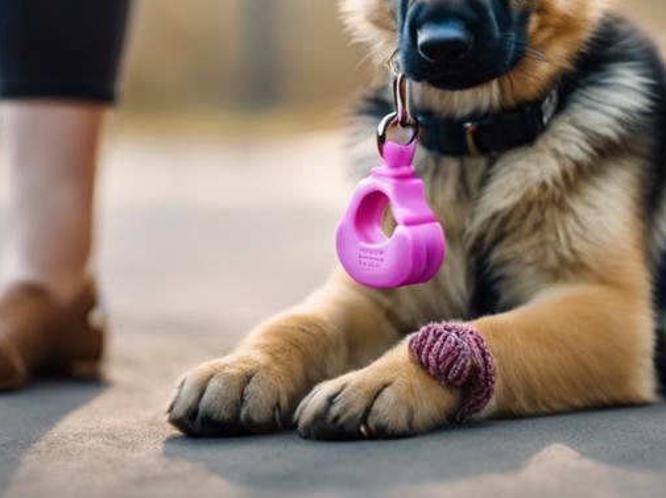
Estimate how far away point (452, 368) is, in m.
2.592
